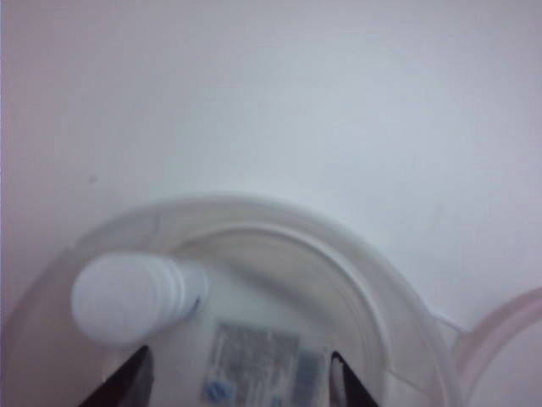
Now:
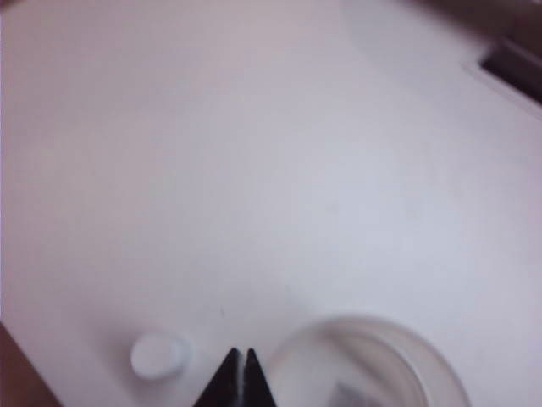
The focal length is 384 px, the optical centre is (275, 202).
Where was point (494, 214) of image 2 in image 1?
out of view
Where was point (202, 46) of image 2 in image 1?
out of view
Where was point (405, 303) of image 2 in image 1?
[253, 117]
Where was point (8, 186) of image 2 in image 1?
out of view
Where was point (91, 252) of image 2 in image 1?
out of view
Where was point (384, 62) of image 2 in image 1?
out of view
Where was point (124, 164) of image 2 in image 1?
out of view
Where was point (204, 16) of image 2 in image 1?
out of view
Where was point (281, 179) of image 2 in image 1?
out of view
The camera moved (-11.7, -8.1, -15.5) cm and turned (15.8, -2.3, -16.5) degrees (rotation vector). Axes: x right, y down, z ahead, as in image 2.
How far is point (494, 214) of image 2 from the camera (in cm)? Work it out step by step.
Match in image 1: out of view, so can't triangulate
Depth ≈ 38.5 cm
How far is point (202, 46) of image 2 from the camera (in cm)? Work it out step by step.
Match in image 1: out of view, so can't triangulate
Depth ≈ 49.9 cm
